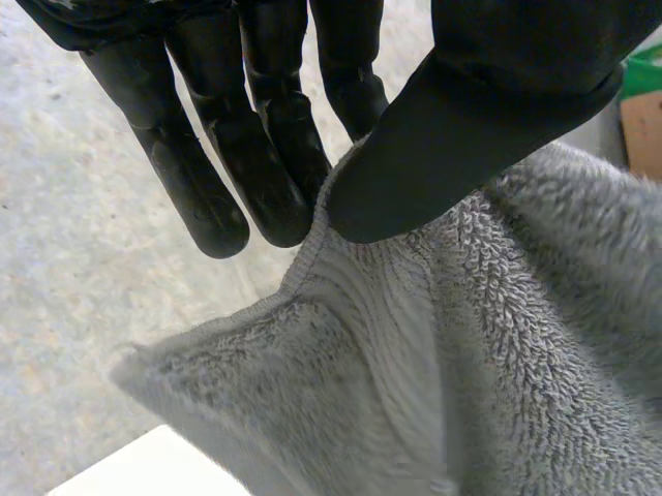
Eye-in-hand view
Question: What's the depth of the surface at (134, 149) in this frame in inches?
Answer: 23.3 in.

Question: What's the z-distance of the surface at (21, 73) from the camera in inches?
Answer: 20.6 in.

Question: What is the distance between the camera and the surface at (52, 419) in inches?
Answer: 21.9 in.

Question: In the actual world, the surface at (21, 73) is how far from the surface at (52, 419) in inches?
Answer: 18.3 in.

